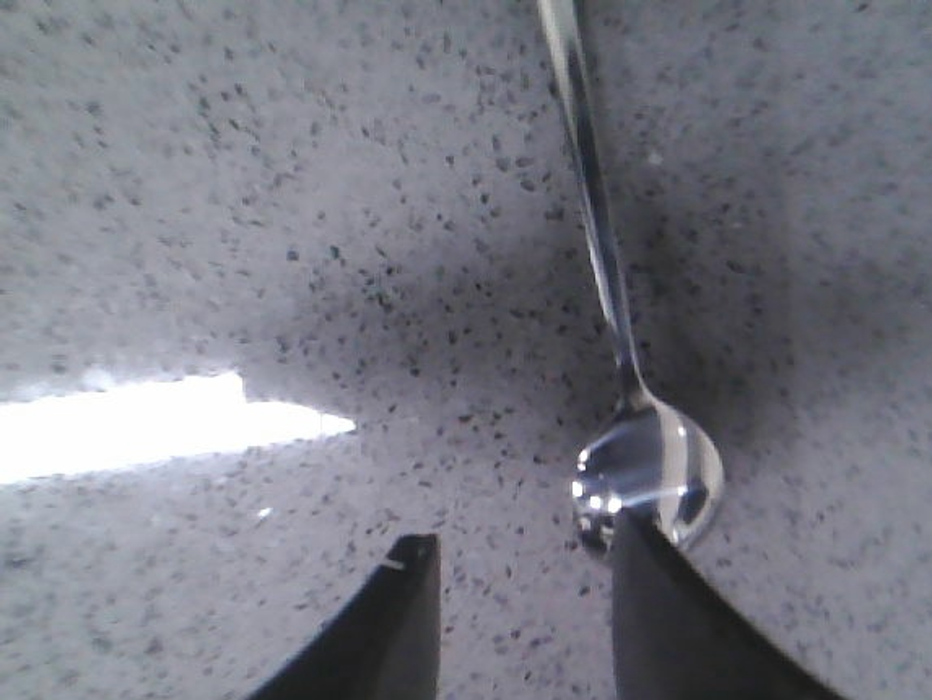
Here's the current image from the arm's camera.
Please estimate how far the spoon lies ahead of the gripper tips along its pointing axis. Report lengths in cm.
7.1 centimetres

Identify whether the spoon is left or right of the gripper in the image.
right

